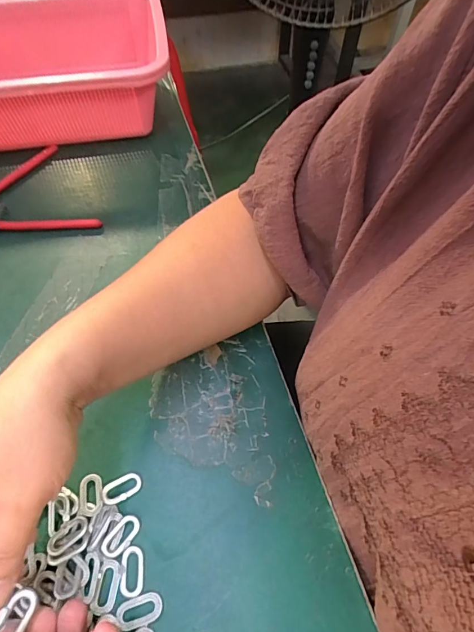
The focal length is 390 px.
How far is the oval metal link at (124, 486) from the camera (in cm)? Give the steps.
Edges: (102, 499), (141, 479)
Physical size: about 2.9 cm
Size in pixels = sqrt((141 - 102)^2 + (499 - 479)^2) = 44 px
Distance from the camera = focal length * physical size / size in pixels = 390 * 2.9 / 44 = 25.7 cm
